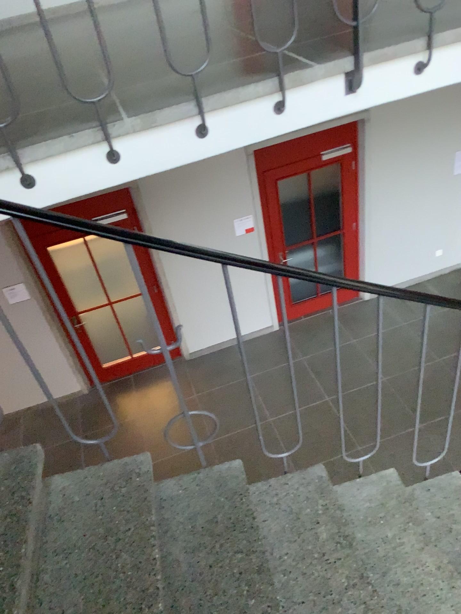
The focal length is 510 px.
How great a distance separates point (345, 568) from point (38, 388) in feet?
3.52

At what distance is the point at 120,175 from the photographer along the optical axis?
176 centimetres

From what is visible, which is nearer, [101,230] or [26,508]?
[101,230]

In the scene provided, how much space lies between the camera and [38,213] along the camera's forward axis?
1.17 meters

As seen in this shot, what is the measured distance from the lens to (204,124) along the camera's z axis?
1.76 meters

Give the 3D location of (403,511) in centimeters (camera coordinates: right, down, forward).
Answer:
(65, 78, 188)

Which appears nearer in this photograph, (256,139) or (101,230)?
(101,230)

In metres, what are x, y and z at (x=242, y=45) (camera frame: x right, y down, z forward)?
(0.06, -1.08, 2.16)

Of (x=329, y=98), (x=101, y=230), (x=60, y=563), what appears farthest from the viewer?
(x=329, y=98)

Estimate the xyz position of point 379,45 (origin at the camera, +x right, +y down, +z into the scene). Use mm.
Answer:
(587, -998, 1984)

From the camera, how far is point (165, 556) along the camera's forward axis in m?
1.50

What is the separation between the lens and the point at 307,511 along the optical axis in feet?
5.64

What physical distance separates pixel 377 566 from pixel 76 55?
264 cm

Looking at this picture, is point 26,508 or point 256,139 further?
point 256,139

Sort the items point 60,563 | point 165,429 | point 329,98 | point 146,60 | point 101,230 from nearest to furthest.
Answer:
point 101,230
point 60,563
point 165,429
point 329,98
point 146,60

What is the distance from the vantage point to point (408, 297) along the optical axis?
153cm

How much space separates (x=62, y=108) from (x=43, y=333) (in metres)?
0.97

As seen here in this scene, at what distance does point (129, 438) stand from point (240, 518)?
423 mm

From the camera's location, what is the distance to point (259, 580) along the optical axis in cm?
144

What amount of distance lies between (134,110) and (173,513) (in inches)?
52.7

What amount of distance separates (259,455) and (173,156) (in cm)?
111

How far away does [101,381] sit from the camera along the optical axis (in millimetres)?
1445

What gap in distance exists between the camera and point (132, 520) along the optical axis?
1.45 metres
